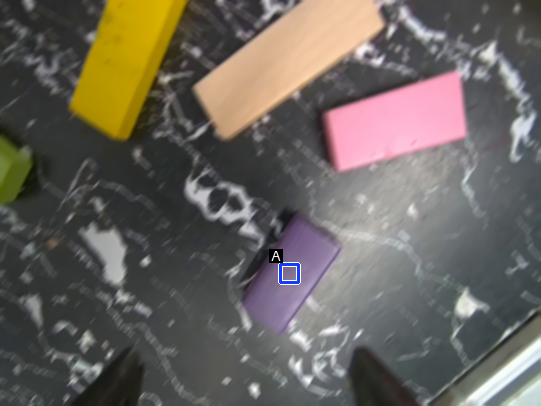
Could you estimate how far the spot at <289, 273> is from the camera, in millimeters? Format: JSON {"answer_mm": 151}
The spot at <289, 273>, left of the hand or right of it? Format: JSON {"answer": "right"}
